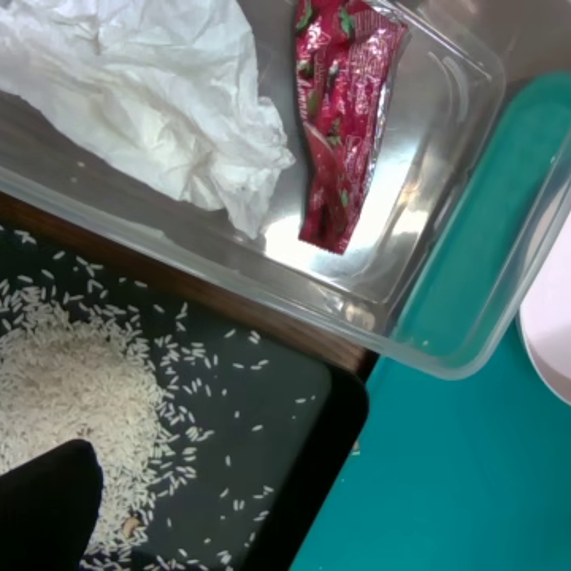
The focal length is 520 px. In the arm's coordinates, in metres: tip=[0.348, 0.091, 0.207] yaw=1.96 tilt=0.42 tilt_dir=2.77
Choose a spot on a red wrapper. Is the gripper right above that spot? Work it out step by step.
Red wrapper: at (349, 40)
Where the gripper would land: (238, 292)
Error right in the image ≈ 0.054 m
Error up in the image ≈ 0.130 m
Image right, in the arm's axes = (cos(yaw), sin(yaw)) = (cos(1.96), sin(1.96)) = (-0.379, 0.925)
Image up, in the arm's axes = (-sin(yaw), cos(yaw)) = (-0.925, -0.379)
Move = error right × image right + error up × image up = 0.054 × (-0.379, 0.925) + 0.130 × (-0.925, -0.379) = (-0.141, 0.001) m
New position = tip + move = (0.348, 0.091) + (-0.141, 0.001) = (0.207, 0.092) m
Length of the move = √((-0.141)² + 0.001²) = 0.141 m
Lined up (within 0.02 m)? 0.141 ≥ 0.02, so no
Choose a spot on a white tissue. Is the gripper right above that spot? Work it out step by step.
White tissue: at (134, 70)
Where the gripper would land: (238, 292)
Error right in the image ≈ -0.048 m
Error up in the image ≈ 0.108 m
Image right, in the arm's axes = (cos(yaw), sin(yaw)) = (cos(1.96), sin(1.96)) = (-0.379, 0.925)
Image up, in the arm's axes = (-sin(yaw), cos(yaw)) = (-0.925, -0.379)
Move = error right × image right + error up × image up = -0.048 × (-0.379, 0.925) + 0.108 × (-0.925, -0.379) = (-0.082, -0.085) m
New position = tip + move = (0.348, 0.091) + (-0.082, -0.085) = (0.266, 0.006) m
Length of the move = √((-0.082)² + (-0.085)²) = 0.118 m
Lined up (within 0.02 m)? 0.118 ≥ 0.02, so no
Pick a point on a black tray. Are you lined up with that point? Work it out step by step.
Black tray: at (303, 451)
Where the gripper would land: (238, 292)
Error right in the image ≈ 0.038 m
Error up in the image ≈ -0.104 m
Image right, in the arm's axes = (cos(yaw), sin(yaw)) = (cos(1.96), sin(1.96)) = (-0.379, 0.925)
Image up, in the arm's axes = (-sin(yaw), cos(yaw)) = (-0.925, -0.379)
Move = error right × image right + error up × image up = 0.038 × (-0.379, 0.925) + (-0.104) × (-0.925, -0.379) = (0.082, 0.075) m
New position = tip + move = (0.348, 0.091) + (0.082, 0.075) = (0.430, 0.166) m
Length of the move = √(0.082² + 0.075²) = 0.111 m
Lined up (within 0.02 m)? 0.111 ≥ 0.02, so no
